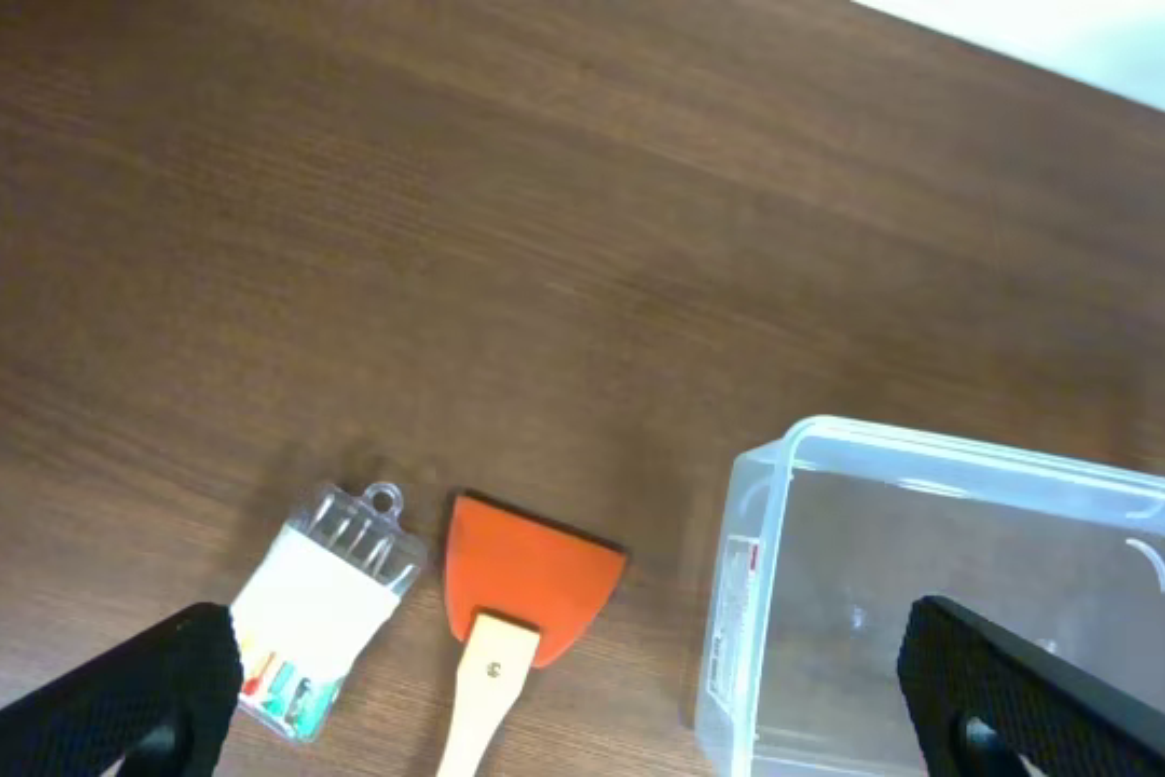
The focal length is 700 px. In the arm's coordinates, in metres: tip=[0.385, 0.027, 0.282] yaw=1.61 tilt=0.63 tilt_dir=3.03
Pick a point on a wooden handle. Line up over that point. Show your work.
Wooden handle: pixel (495, 665)
Spot straight below the gripper: (513, 542)
Offset right in the image ≈ -0.008 m
Offset up in the image ≈ -0.061 m
Image right, in the arm's axes = (cos(yaw), sin(yaw)) = (cos(1.61), sin(1.61)) = (-0.039, 0.999)
Image up, in the arm's axes = (-sin(yaw), cos(yaw)) = (-0.999, -0.039)
Move = offset right * image right + offset up * image up = -0.008 * (-0.039, 0.999) + (-0.061) * (-0.999, -0.039) = (0.061, -0.006) m
Target = tip + move = (0.385, 0.027) + (0.061, -0.006) = (0.446, 0.021) m
Distance to move = sqrt(0.061^2 + (-0.006)^2) = 0.061 m
Lined up already (within 0.02 m)? 0.061 >= 0.02, so no
